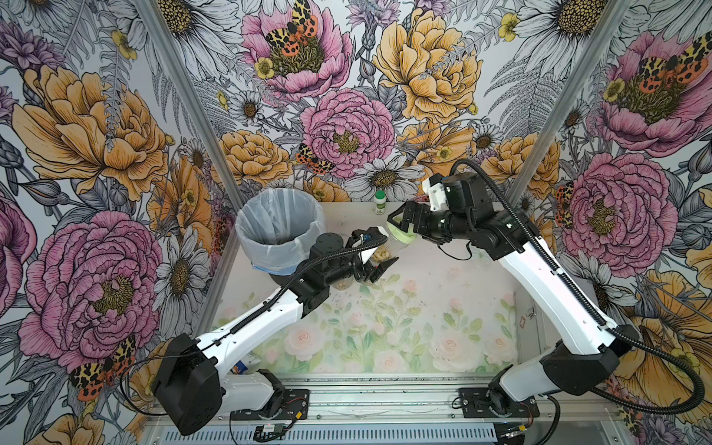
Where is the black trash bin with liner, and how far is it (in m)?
(272, 221), 0.933 m
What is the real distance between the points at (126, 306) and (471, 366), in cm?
91.5
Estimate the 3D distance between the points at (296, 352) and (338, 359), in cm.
12.8
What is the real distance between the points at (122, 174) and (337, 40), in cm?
65.3
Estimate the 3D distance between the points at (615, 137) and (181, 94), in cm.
124.9
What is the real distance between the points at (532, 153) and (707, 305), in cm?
67.4
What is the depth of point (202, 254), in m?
0.99
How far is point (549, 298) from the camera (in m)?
0.43
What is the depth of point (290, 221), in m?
0.98
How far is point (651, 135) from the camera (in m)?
0.66
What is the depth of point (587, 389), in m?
0.42
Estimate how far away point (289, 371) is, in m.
0.81
